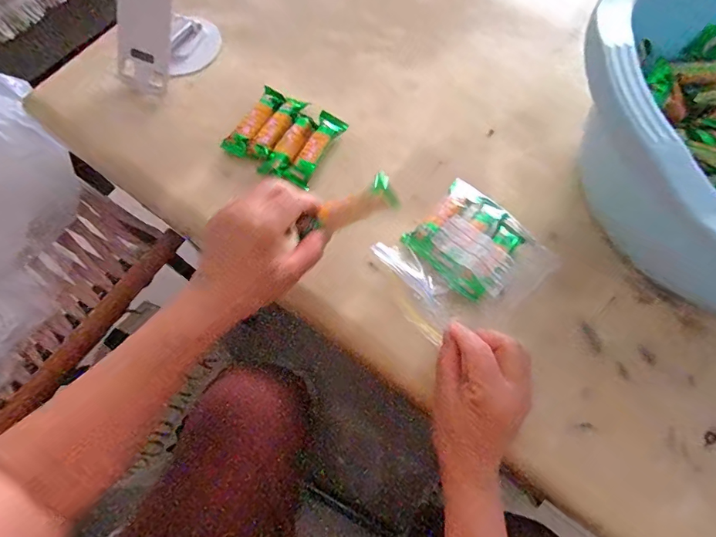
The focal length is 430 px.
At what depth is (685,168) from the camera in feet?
0.908

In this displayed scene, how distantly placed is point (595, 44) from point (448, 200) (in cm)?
16.8

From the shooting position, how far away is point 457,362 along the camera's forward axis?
352 millimetres

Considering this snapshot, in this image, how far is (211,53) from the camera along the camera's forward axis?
531 millimetres

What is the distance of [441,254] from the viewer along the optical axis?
405 millimetres

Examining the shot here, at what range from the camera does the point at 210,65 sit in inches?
21.03

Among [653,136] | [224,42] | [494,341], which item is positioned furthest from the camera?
[224,42]

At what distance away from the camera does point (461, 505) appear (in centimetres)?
34.6

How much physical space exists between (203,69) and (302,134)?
0.184m

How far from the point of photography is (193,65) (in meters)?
0.518

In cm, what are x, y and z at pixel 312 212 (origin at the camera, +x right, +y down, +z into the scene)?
(-3.6, -4.4, 34.2)

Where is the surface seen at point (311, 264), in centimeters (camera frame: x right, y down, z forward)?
(-3.8, -0.3, 34.7)

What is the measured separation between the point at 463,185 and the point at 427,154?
7.4cm

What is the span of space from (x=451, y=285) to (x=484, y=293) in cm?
3.0

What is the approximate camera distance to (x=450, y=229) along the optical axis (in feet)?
1.361

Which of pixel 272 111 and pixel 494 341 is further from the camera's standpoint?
pixel 272 111

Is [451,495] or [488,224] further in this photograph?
[488,224]

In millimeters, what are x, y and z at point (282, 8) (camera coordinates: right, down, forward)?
(-101, -350, 578)

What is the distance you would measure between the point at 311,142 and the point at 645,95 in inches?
11.51

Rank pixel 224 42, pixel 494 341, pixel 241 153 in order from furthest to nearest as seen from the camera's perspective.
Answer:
pixel 224 42 > pixel 241 153 > pixel 494 341

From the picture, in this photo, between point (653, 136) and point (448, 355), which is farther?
point (448, 355)

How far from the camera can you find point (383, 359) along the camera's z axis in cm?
40.9

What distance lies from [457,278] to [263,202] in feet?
0.620
